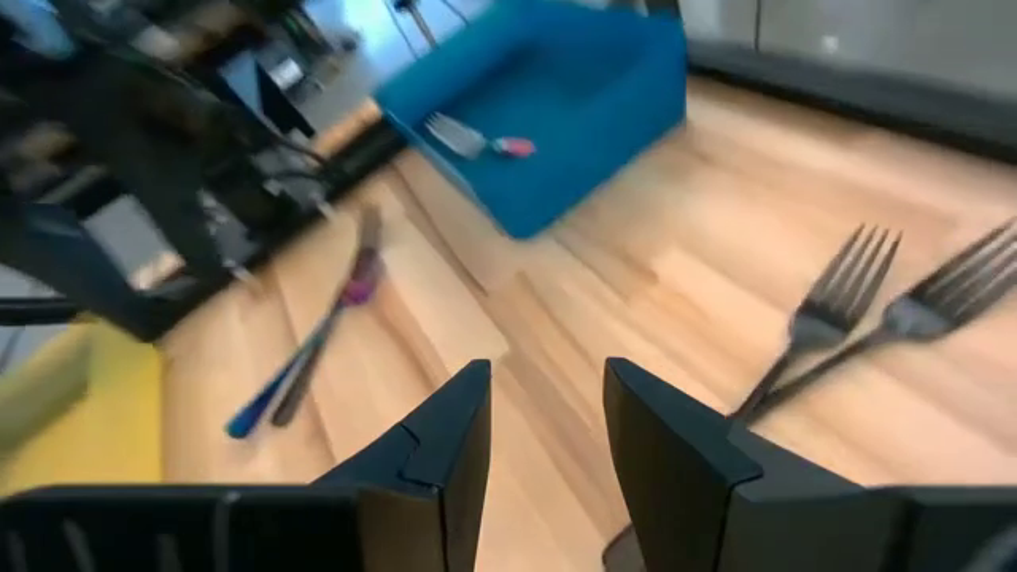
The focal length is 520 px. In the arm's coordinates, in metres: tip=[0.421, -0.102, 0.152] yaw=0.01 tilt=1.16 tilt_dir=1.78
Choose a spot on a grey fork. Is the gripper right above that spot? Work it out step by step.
Grey fork: at (838, 299)
Where the gripper would land: (691, 571)
Gap right in the picture ≈ 0.101 m
Gap up in the picture ≈ 0.111 m
Picture right, in the arm's axes = (cos(yaw), sin(yaw)) = (cos(0.01), sin(0.01)) = (1.000, 0.010)
Picture up, in the arm's axes = (-sin(yaw), cos(yaw)) = (-0.010, 1.000)
Move = gap right * picture right + gap up * picture up = 0.101 * (1.000, 0.010) + 0.111 * (-0.010, 1.000) = (0.100, 0.112) m
New position = tip + move = (0.421, -0.102) + (0.100, 0.112) = (0.521, 0.010) m
Distance to move = sqrt(0.100^2 + 0.112^2) = 0.150 m
Lined up (within 0.02 m)? 0.150 >= 0.02, so no
